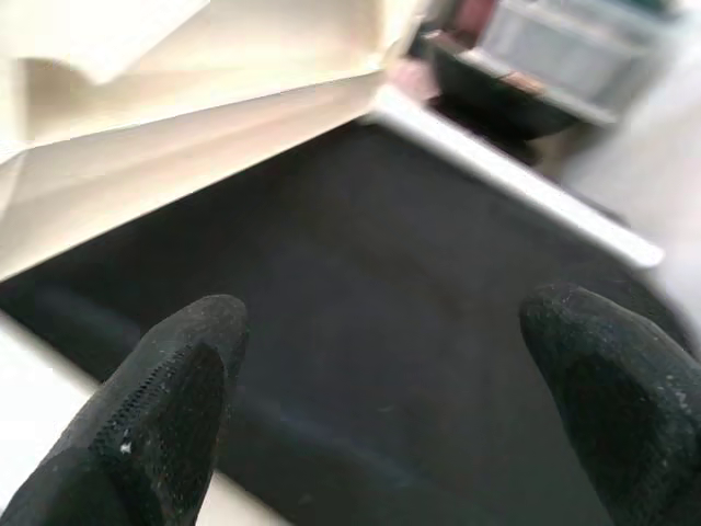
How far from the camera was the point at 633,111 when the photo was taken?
77.9 centimetres

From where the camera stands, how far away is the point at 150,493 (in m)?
0.061

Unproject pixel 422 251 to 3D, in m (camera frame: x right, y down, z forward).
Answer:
(0.072, -0.004, 0.445)

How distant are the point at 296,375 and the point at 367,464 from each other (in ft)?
0.208

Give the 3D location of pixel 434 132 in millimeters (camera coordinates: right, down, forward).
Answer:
(122, -179, 651)

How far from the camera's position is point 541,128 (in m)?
0.944

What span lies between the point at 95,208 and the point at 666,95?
0.852m

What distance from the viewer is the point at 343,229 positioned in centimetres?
41.7

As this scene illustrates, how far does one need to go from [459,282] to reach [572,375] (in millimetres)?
349

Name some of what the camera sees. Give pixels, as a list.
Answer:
- panel [163,122]

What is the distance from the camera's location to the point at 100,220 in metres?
0.246

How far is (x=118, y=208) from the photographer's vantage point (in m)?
0.255

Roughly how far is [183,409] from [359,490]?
0.184m

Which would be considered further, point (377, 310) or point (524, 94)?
point (524, 94)

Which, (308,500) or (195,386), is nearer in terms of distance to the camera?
(195,386)

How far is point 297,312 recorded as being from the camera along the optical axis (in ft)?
0.998

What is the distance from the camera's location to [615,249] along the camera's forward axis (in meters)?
0.607

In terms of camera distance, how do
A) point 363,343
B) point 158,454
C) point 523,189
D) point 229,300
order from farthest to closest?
point 523,189 → point 363,343 → point 229,300 → point 158,454
